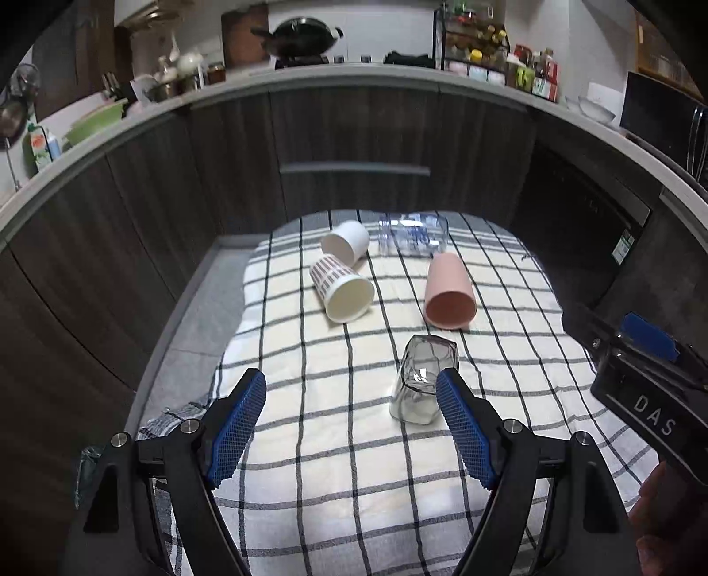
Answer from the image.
Roughly how far is the pink cup @ column 449, row 295 from the spot at column 294, row 195 in the actual scene? Answer in inches. Roughly is fine.

35 inches

Which is the more faraway one, the pink cup @ column 449, row 295 or the checked cloth @ column 354, row 443?

the pink cup

Find the distance between the checked cloth @ column 354, row 443 and the white paper cup @ column 348, row 242. Answer in inches. Roughly is fine.

11 inches

For this image, determine the depth of the spot at column 423, row 192. Answer in inches. Roughly is fine.

40 inches

How far is the white paper cup @ column 348, row 242 from me, looking through this camera? Answer in inches. Roughly is fine.

16 inches

How far does the camera sit from the striped paper cup @ column 341, row 290? Answer in inches. Roughly is fine.

14 inches

distance camera the spot at column 308, row 193
Answer in inches. Roughly is fine.

41 inches

Camera-to-spot at column 294, row 195 range? Answer in inches. Roughly is fine.

42 inches

